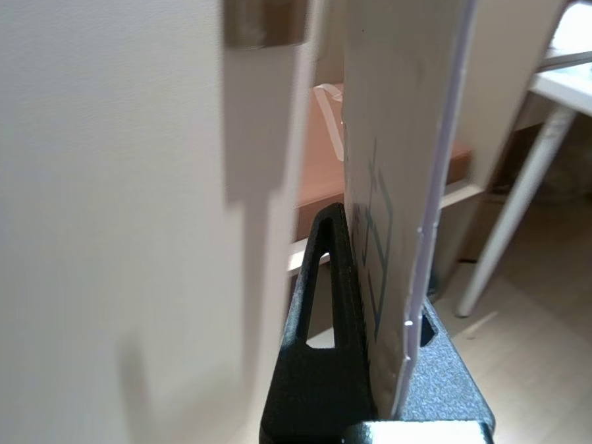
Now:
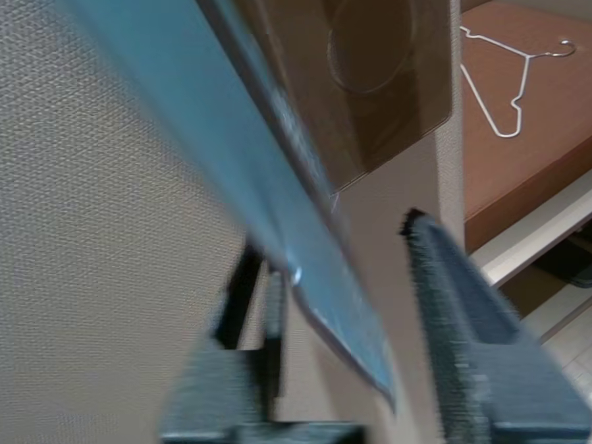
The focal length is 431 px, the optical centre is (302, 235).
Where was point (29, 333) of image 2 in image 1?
[59, 35]
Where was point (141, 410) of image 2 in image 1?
[83, 141]
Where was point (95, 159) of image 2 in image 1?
out of view
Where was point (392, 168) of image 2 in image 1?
[268, 64]
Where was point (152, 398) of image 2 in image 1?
[93, 135]
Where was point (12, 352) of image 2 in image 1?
[45, 41]
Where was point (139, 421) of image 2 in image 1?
[77, 150]
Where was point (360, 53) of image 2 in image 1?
out of view
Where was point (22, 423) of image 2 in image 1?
[22, 97]
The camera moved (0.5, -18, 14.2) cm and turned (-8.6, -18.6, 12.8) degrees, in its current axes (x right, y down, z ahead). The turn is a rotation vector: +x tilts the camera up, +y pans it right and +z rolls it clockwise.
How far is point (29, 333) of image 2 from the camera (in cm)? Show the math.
Same point in image 1: (59, 35)
Lens distortion: small
With the camera's turn undone = (59, 35) rotated by (8.6, 18.6, -12.8) degrees = (168, 26)
Disparity in y = 26 − 333 = -307 px
Pixels from centre = 26 − 235 = -209 px
Depth = (focal length × move down − pixels from centre × move ahead) / disparity = (431 × (-18) − (-209) × 14.2) / (-307) = (-7758 − (-2967.8)) / (-307) = -4790.2 / (-307) = 15.6 cm
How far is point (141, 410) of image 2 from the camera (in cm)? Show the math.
Same point in image 1: (83, 141)
Lens distortion: small
With the camera's turn undone = (83, 141) rotated by (8.6, 18.6, -12.8) degrees = (213, 118)
Disparity in y = 118 − 410 = -292 px
Pixels from centre = 118 − 235 = -117 px
Depth = (focal length × move down − pixels from centre × move ahead) / disparity = (431 × (-18) − (-117) × 14.2) / (-292) = (-7758 − (-1661.4)) / (-292) = -6096.6 / (-292) = 20.9 cm
